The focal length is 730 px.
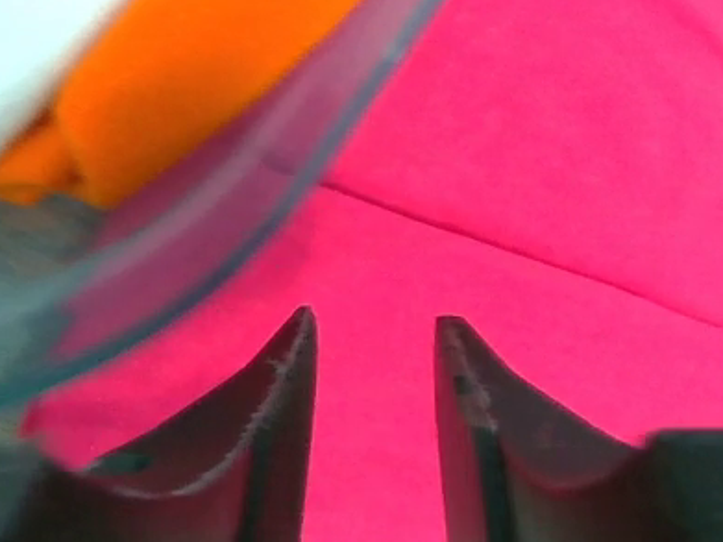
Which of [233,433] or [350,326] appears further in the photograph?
[350,326]

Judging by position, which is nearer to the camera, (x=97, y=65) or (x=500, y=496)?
(x=500, y=496)

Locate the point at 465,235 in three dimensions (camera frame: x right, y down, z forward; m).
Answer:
(0.034, -0.012, 0.238)

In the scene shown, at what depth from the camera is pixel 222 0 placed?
104 mm

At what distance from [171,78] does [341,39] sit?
2.6 centimetres

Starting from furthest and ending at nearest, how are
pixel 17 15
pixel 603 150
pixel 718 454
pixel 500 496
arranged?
pixel 603 150 > pixel 17 15 > pixel 500 496 > pixel 718 454

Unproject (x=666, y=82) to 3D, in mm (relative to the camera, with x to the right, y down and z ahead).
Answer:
(117, -72, 270)

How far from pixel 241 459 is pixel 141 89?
57mm

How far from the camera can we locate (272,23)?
0.346 feet

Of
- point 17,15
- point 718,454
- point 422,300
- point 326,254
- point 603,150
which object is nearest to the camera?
point 718,454

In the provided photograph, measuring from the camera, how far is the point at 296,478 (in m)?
0.114

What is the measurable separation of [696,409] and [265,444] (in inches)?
11.27

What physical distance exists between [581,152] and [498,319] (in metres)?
0.067

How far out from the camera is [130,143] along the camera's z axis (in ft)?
0.351

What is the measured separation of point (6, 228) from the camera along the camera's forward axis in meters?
0.173

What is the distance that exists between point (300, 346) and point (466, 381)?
3.1 centimetres

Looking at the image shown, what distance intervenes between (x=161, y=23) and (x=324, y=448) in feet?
0.499

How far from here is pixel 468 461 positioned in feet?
0.309

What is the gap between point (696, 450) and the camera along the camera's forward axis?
1.45 inches

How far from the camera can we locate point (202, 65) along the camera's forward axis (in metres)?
0.105

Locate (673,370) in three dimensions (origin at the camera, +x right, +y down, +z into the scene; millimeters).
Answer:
(133, 43, 305)

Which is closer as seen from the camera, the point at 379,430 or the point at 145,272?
the point at 145,272

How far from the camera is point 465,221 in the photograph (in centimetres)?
23.6
